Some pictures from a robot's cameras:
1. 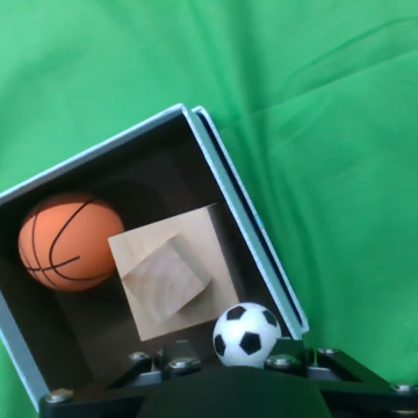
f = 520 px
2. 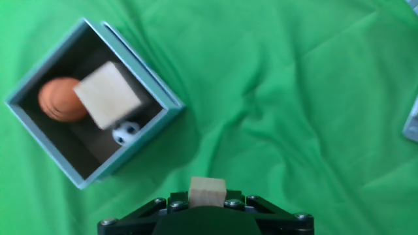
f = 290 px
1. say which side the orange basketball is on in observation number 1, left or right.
left
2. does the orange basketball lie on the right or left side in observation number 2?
left
